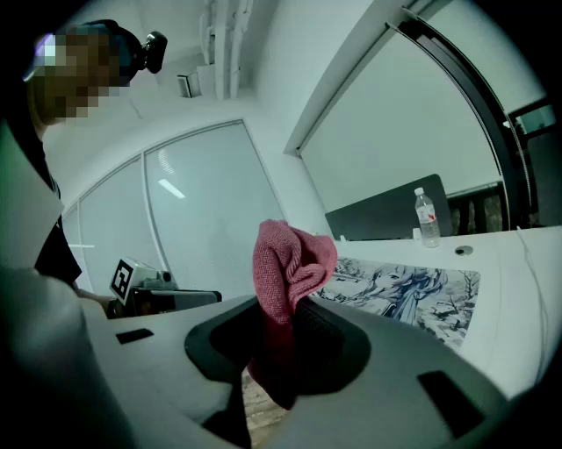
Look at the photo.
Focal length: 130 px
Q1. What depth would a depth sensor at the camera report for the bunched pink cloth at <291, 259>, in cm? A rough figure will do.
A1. 10

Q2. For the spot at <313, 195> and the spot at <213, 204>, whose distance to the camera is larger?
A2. spot at <313, 195>

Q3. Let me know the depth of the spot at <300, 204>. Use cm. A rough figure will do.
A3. 129

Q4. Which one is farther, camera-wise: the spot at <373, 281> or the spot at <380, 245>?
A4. spot at <380, 245>

